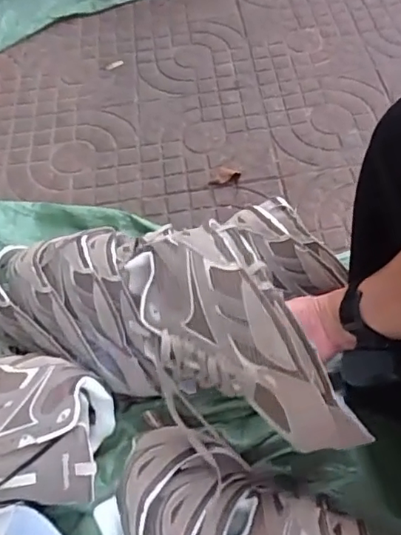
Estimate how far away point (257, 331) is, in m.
0.457
